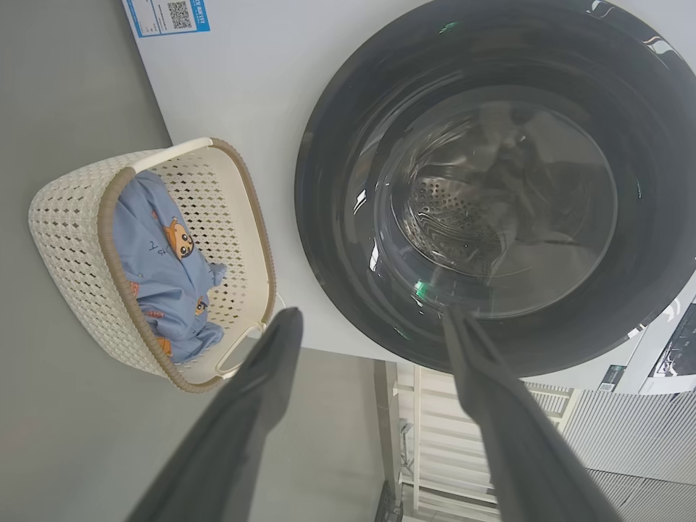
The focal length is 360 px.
1. Of the two, the spot at pixel (193, 208) and the door at (666, 167), which is closest to the camera?
The door at (666, 167)
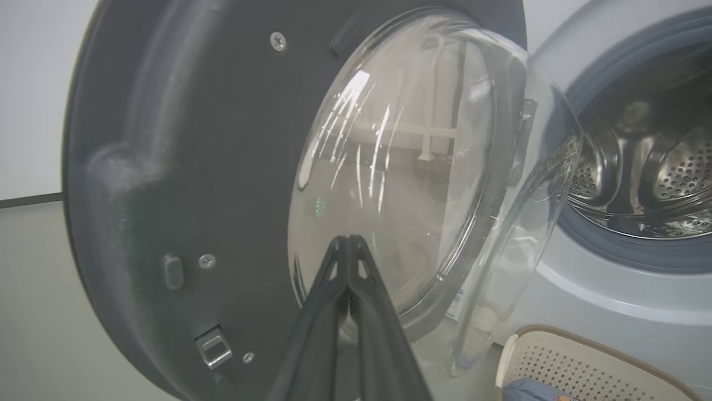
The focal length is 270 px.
2. Of the two, the spot at pixel (526, 367) and the spot at pixel (589, 85), which is closest to the camera?
The spot at pixel (589, 85)
